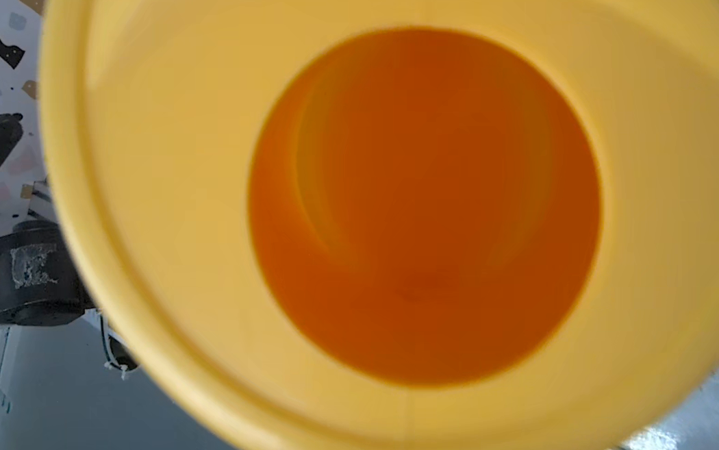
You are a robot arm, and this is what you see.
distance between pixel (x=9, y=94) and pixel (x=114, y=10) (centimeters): 82.2
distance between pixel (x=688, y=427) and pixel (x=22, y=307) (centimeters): 52.9
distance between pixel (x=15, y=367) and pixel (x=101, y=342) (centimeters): 22.3
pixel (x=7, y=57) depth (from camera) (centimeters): 69.2
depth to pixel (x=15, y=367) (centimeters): 74.7
